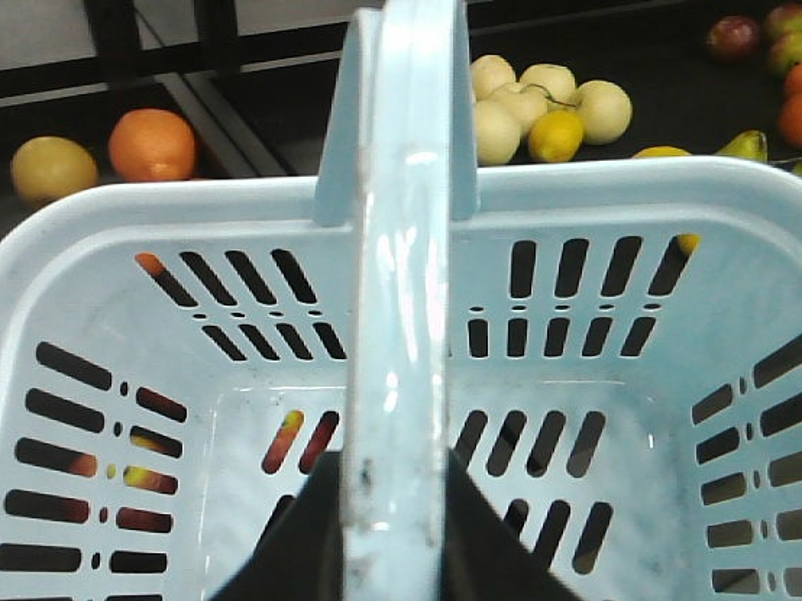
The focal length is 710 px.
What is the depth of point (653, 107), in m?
1.058
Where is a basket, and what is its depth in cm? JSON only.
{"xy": [162, 346], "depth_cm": 29.5}
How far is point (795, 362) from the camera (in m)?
0.240
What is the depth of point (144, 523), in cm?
29.8
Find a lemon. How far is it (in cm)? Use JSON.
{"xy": [555, 138], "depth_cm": 87.7}
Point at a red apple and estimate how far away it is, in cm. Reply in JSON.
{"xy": [731, 39], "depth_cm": 115.9}
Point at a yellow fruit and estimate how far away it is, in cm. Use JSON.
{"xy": [49, 167], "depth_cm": 74.4}
